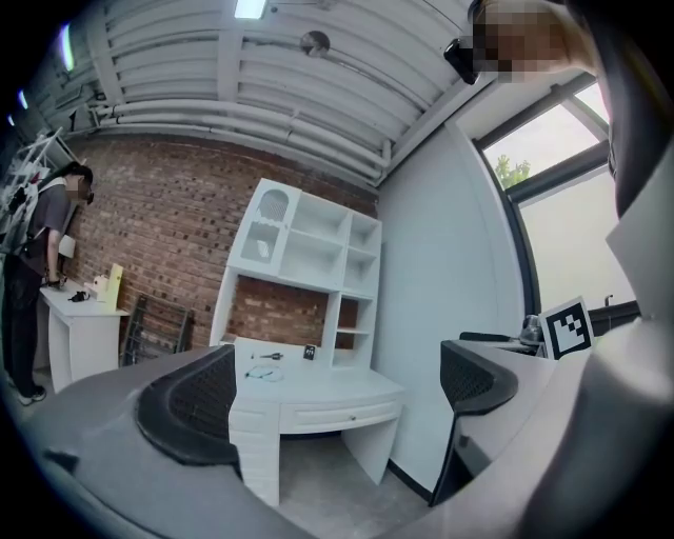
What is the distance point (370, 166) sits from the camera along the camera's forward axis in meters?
1.488

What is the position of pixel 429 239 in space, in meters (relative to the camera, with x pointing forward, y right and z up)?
(1.053, 0.626, 0.202)

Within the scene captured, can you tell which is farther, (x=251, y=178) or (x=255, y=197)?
(x=251, y=178)

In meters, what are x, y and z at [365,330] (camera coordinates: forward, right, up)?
(1.112, 0.176, -0.458)

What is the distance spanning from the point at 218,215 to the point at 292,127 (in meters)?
1.016

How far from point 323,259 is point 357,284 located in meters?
0.367

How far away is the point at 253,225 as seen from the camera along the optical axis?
889 millimetres

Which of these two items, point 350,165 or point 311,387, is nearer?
point 311,387

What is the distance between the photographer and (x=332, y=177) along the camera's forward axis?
5.348ft

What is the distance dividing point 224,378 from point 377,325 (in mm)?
1375

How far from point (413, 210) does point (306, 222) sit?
91.3cm

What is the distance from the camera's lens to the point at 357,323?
125.6cm

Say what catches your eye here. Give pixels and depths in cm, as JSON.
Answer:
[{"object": "pouch", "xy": [263, 373], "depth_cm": 58.4}]

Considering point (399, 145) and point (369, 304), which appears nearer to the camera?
point (369, 304)

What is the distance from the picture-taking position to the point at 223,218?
1085 mm

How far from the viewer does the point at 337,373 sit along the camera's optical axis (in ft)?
2.791

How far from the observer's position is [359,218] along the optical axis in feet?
4.183

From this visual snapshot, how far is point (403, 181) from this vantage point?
145.0cm
